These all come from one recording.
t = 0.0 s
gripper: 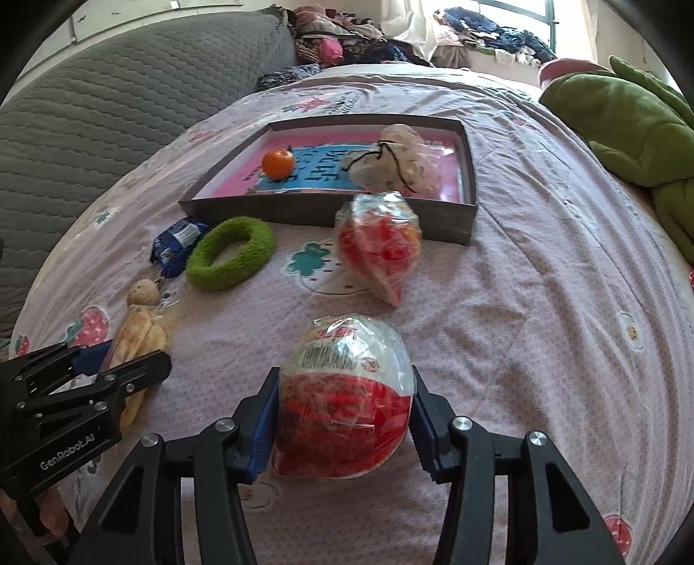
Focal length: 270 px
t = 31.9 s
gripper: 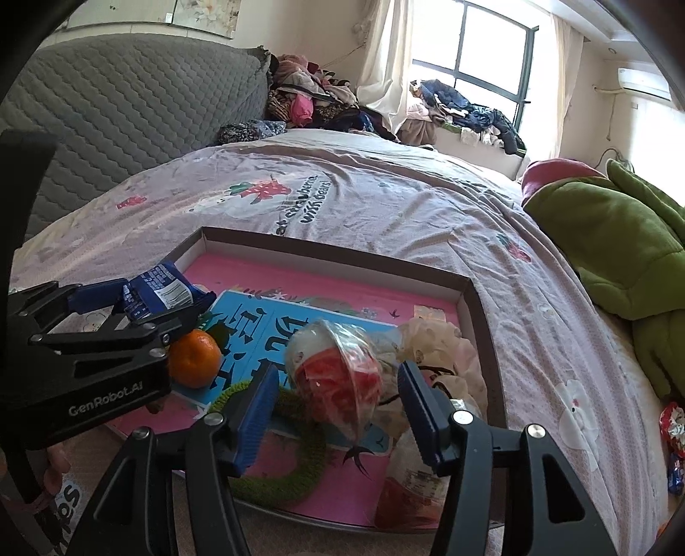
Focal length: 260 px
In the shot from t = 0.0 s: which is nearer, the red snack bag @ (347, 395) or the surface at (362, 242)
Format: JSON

{"estimate": "red snack bag @ (347, 395)"}

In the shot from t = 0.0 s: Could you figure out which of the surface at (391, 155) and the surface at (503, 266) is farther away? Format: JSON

{"estimate": "surface at (391, 155)"}

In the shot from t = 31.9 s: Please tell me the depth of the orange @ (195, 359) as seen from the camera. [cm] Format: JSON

{"estimate_cm": 14.9}

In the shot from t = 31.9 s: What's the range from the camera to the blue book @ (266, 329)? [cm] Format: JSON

{"estimate_cm": 20.7}

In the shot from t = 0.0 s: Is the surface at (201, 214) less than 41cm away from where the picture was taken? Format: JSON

{"estimate": true}

